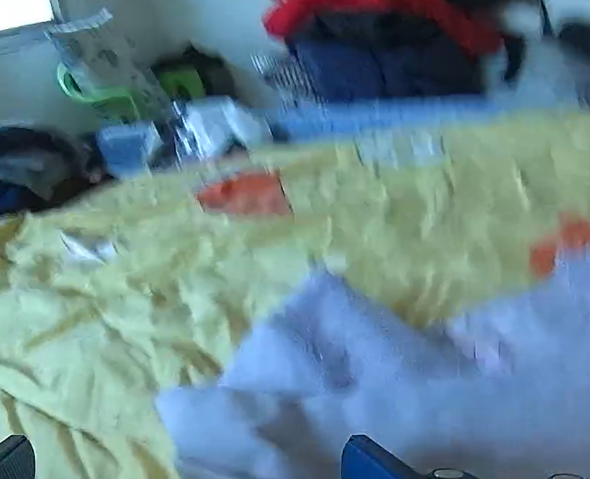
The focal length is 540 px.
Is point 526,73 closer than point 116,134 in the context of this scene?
No

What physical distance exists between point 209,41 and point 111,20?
1.933ft

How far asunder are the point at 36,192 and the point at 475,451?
53.9 cm

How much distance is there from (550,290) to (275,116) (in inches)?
24.12

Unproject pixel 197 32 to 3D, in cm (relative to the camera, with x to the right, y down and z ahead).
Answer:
(-44.5, -104.7, 256.1)

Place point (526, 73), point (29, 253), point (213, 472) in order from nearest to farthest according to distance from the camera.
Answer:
point (213, 472)
point (29, 253)
point (526, 73)

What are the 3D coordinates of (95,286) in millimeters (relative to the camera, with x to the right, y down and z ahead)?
(-139, 31, 363)

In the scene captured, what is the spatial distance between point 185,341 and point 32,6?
2.35 meters

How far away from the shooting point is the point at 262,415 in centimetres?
19.0

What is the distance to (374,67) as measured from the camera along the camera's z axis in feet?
4.64

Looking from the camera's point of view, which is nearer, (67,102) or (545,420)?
(545,420)

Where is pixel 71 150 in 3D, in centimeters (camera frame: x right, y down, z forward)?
(-28.5, -12.2, 66.1)

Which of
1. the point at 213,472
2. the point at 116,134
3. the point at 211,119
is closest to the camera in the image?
the point at 213,472

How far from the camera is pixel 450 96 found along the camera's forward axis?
145.0 cm

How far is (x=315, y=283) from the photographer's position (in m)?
0.25

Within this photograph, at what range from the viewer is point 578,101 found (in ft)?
4.65

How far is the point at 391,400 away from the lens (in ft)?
0.66

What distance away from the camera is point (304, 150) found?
62.7cm

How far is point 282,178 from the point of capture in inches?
21.33

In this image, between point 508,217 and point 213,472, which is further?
point 508,217

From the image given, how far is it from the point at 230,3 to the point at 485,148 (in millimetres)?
2171

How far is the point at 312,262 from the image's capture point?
0.35 metres
